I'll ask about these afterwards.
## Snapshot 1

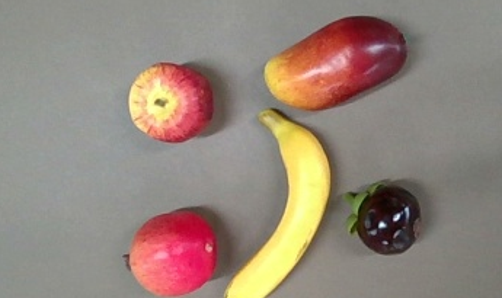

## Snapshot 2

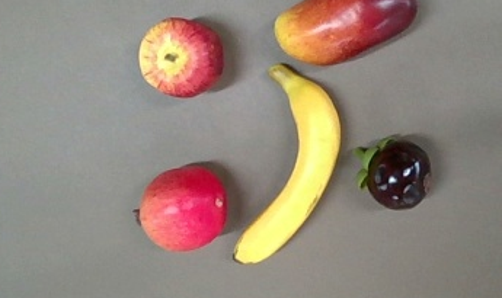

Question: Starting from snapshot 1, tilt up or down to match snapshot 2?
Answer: down

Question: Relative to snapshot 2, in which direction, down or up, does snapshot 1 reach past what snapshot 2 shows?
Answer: up

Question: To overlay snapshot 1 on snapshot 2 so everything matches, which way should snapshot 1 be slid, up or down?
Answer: up

